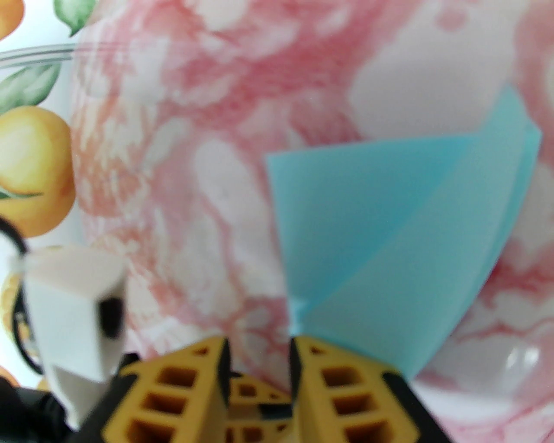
What depth does the camera see the paper located at (381, 216) at? No need to be exact. Say it as you would aloud.
Eight centimetres.
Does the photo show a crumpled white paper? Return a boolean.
False
How far is the surface at (153, 109) from where the picture was taken? No need to be exact. Say it as you would aloud.
Seventeen centimetres.
Find the distance between the surface at (34, 297) and the camera. No need to be exact. Say it as you would aloud.
Six centimetres.
